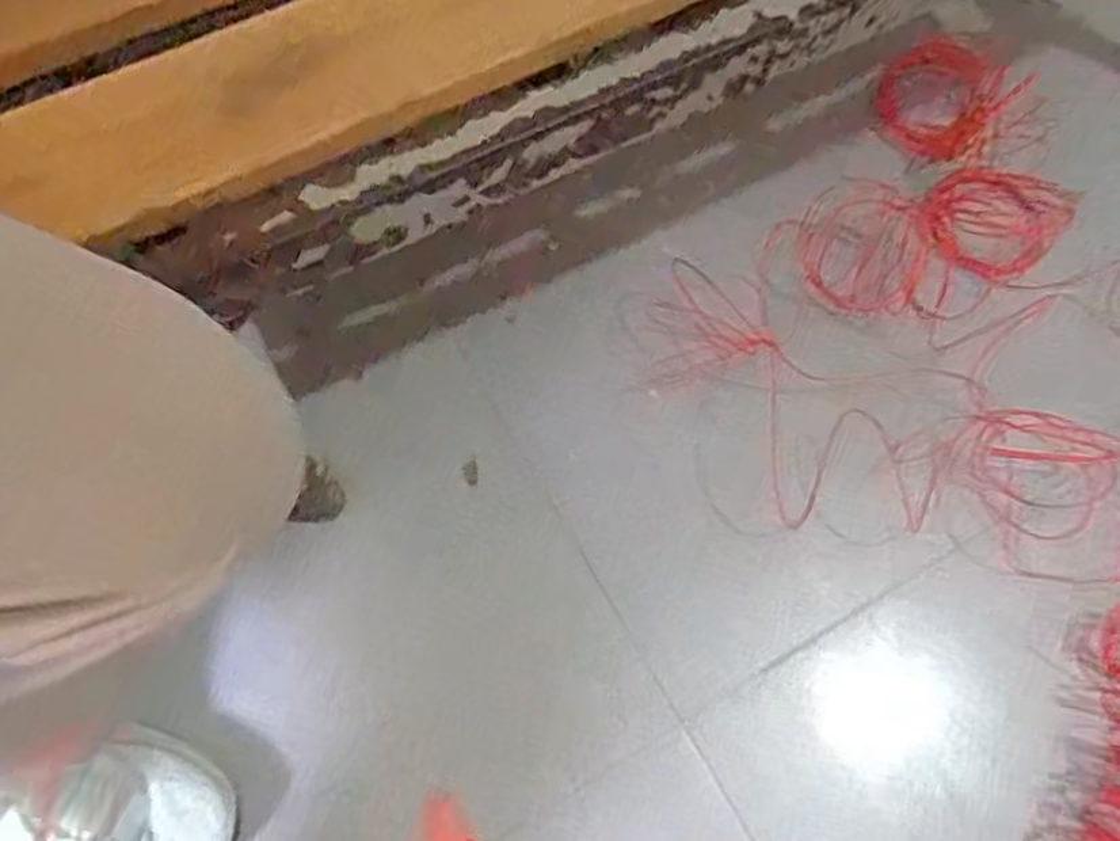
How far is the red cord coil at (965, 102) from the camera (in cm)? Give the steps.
Endpoints: (882, 71), (999, 136)
Actual size ≈ 13.7 cm
Apparent size = √((999 − 882)² + (136 − 71)²) = 134 px
Focal length ≈ 920 px
Distance from the camera = focal length × actual size ÷ apparent size = 920 × 13.7 ÷ 134 = 94.1 cm
